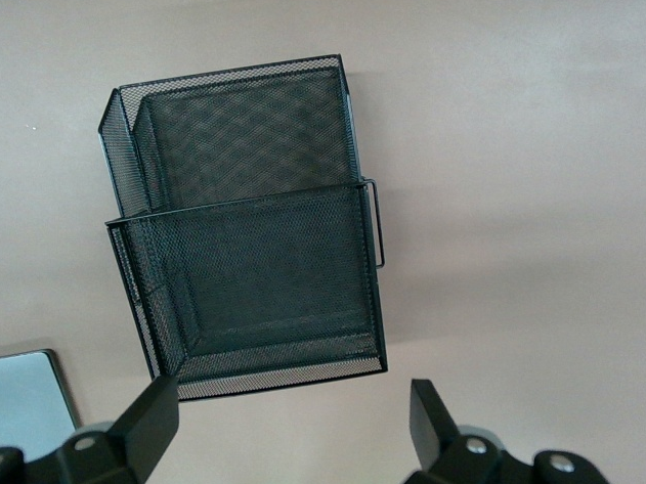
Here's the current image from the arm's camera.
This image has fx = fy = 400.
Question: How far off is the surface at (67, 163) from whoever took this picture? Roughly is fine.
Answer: Estimated at 51 cm.

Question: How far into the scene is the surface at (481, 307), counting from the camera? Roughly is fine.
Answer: The camera is 56 cm from the surface at (481, 307).

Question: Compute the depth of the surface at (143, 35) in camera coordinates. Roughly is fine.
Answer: Estimated at 47 cm.

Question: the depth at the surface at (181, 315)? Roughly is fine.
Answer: It's roughly 51 cm from the lens.

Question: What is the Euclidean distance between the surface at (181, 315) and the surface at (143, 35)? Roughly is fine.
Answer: Around 35 cm.

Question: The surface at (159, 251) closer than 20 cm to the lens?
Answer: no

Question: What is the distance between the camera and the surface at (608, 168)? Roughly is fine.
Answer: About 52 cm from the camera.

